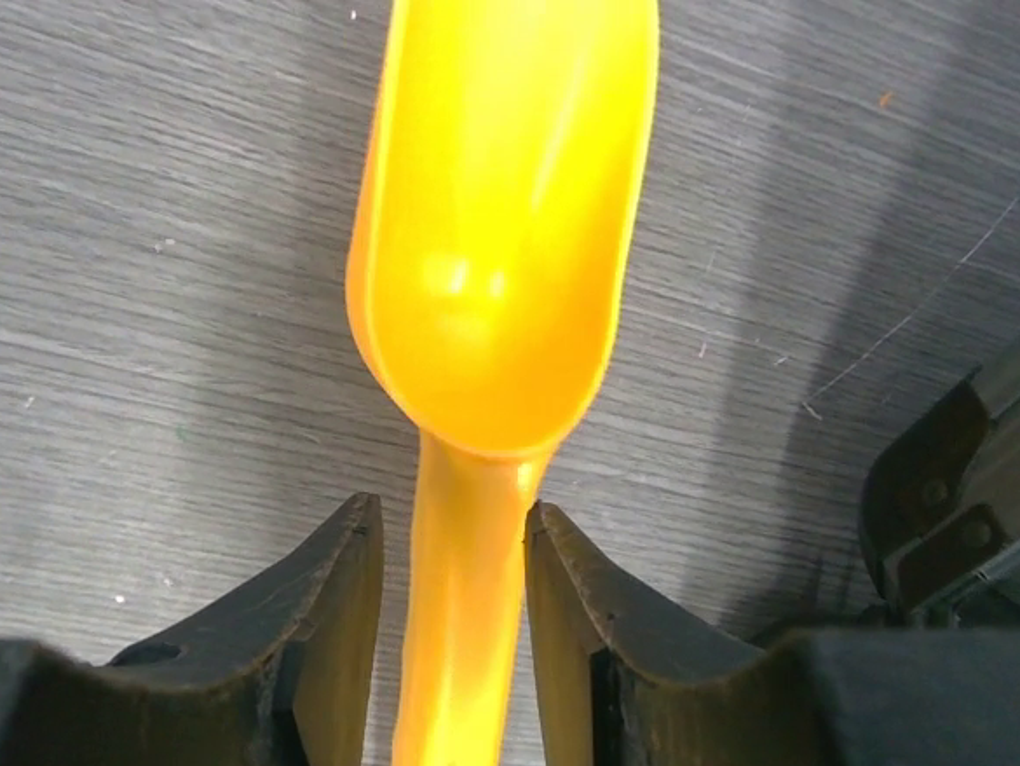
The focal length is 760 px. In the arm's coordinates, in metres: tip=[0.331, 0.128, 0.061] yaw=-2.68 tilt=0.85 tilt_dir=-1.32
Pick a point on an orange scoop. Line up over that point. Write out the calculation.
Orange scoop: at (504, 166)
Spot straight below the gripper: (442, 512)
Error right in the image ≈ 0.011 m
Error up in the image ≈ 0.070 m
Image right, in the arm's axes = (cos(yaw), sin(yaw)) = (cos(-2.68), sin(-2.68)) = (-0.895, -0.445)
Image up, in the arm's axes = (-sin(yaw), cos(yaw)) = (0.445, -0.895)
Move = error right · image right + error up · image up = 0.011 · (-0.895, -0.445) + 0.070 · (0.445, -0.895) = (0.021, -0.068) m
Target = tip + move = (0.331, 0.128) + (0.021, -0.068) = (0.352, 0.060) m
Length of the move = √(0.021² + (-0.068)²) = 0.071 m
Lined up before the move (within 0.02 m)? 0.071 ≥ 0.02, so no
